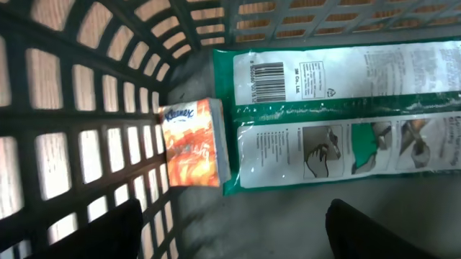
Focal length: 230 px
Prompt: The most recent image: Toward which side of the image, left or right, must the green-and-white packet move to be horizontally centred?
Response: Left.

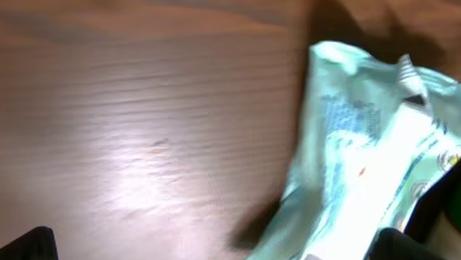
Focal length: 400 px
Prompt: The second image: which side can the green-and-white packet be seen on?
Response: Right.

